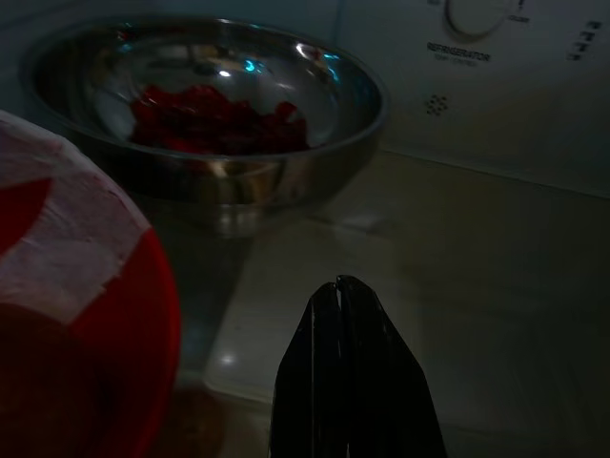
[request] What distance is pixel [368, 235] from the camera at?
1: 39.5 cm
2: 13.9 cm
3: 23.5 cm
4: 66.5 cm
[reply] 1
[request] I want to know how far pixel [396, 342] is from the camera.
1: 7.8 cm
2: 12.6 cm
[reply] 1
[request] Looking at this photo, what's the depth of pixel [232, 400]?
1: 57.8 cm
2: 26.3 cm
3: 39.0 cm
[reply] 2
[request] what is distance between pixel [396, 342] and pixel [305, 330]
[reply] 1.9 cm.
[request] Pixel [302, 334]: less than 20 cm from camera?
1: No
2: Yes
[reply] 2
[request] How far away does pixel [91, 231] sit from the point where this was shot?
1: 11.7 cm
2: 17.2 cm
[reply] 2
